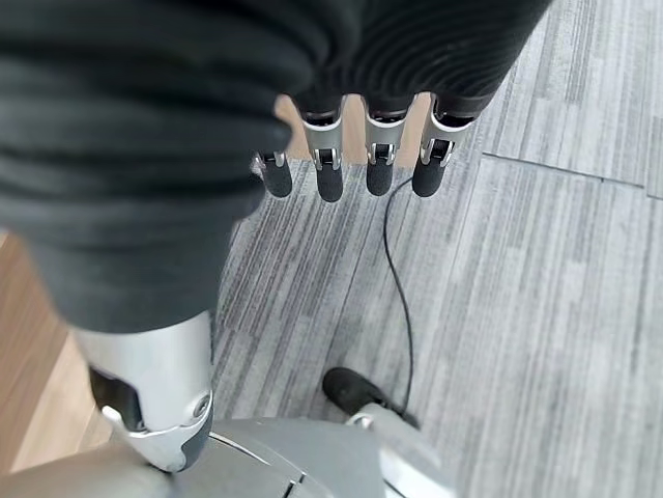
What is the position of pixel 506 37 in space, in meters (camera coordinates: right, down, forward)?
(0.035, -0.042, 0.060)

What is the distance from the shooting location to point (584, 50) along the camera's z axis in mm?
683

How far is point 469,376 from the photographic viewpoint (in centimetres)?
56.3

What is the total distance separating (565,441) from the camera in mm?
525

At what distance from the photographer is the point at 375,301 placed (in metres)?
0.61

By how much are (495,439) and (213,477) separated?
21.72 inches

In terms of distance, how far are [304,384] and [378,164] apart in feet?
1.64

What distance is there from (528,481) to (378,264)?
1.404ft

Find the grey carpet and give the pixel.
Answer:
[540,289]

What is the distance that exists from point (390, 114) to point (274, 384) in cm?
56.3

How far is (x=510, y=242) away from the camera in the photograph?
0.61 metres

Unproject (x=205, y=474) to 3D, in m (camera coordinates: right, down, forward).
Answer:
(-0.051, 0.095, 0.146)

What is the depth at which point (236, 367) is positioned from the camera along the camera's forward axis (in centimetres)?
61.2

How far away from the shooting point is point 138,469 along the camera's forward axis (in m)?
0.09

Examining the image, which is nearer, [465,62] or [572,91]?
[465,62]

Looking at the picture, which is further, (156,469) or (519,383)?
(519,383)

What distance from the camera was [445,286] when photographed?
23.74 inches

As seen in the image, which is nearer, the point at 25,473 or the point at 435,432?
the point at 25,473
